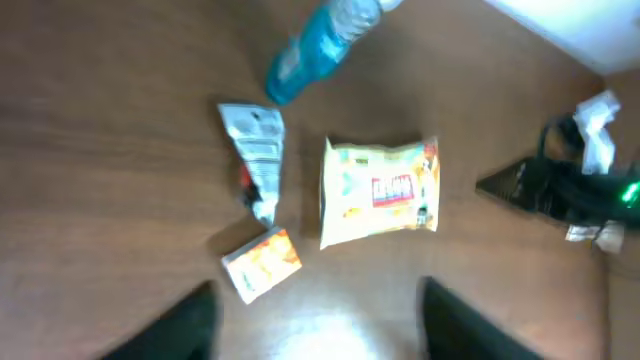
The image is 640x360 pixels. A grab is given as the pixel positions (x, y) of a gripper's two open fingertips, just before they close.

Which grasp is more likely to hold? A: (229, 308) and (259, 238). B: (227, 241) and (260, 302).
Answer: B

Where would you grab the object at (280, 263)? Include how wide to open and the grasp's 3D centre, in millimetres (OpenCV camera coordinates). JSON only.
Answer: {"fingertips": [[235, 237], [267, 293]], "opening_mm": 75, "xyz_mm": [-78, 96, 364]}

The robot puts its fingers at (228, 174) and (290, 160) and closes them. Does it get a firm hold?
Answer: Yes

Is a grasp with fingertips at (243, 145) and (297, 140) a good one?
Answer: No

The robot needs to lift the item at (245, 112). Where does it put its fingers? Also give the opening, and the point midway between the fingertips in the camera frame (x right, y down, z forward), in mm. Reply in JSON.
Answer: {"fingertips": [[229, 169], [286, 160]], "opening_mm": 69, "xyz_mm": [-71, -18, 376]}

